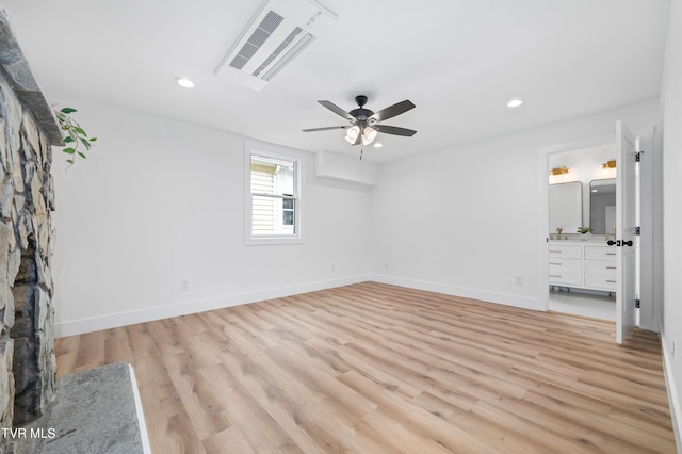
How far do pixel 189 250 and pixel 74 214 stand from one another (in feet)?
3.87

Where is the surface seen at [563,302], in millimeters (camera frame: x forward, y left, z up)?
(4359, -3428, -1159)

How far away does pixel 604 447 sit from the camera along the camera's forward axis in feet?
4.64

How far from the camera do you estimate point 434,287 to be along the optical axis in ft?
16.2

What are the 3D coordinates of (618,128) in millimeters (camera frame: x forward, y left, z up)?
(2705, -2658, 944)

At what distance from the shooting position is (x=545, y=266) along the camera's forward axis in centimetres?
375

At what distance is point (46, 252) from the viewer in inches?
55.4

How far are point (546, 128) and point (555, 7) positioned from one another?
2383mm

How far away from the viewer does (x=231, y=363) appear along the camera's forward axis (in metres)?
2.29

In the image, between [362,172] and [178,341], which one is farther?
[362,172]

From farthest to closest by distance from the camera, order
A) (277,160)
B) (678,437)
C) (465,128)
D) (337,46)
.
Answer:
1. (277,160)
2. (465,128)
3. (337,46)
4. (678,437)

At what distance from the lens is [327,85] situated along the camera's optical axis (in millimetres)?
2707

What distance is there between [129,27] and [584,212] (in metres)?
6.74

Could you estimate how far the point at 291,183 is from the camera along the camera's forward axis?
16.2ft

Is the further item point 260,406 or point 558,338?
point 558,338

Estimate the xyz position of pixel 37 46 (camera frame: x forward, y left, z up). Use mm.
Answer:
(2154, 2311, 1377)

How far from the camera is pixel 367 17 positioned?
187 centimetres

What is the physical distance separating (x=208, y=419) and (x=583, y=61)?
3.82 meters

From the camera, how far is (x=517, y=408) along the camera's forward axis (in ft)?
5.64

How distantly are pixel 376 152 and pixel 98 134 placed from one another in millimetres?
3888

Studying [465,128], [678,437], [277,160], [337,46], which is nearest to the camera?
[678,437]

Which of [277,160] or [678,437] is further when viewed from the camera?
[277,160]

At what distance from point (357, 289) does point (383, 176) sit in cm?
237
